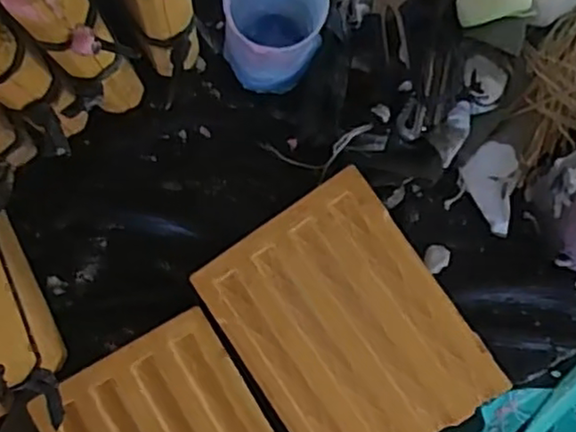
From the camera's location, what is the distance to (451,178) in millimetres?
556

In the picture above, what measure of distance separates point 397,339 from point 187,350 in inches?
6.47

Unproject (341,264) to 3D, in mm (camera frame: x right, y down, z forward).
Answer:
(41, 39, 517)

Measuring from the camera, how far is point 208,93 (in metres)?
0.57

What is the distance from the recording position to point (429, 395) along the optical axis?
50.3cm

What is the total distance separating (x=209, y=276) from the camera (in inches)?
20.43

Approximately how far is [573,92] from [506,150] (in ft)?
0.23

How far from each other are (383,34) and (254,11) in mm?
107

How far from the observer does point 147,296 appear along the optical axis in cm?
52.5

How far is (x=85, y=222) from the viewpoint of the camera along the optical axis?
21.08 inches

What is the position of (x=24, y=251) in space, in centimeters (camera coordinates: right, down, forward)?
(-22.4, 3.0, 53.3)

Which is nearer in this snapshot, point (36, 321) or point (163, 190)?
point (36, 321)

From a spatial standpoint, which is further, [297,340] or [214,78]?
[214,78]

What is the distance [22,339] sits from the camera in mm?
444

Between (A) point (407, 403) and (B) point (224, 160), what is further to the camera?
(B) point (224, 160)

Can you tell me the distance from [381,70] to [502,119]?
101 millimetres

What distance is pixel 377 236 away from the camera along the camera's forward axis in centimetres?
51.8

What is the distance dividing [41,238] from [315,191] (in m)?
0.23

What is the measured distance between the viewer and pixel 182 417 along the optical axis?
0.50 meters

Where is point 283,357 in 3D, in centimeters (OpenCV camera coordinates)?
(-0.4, 11.2, 51.0)

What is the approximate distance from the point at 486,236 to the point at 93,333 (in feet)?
1.08
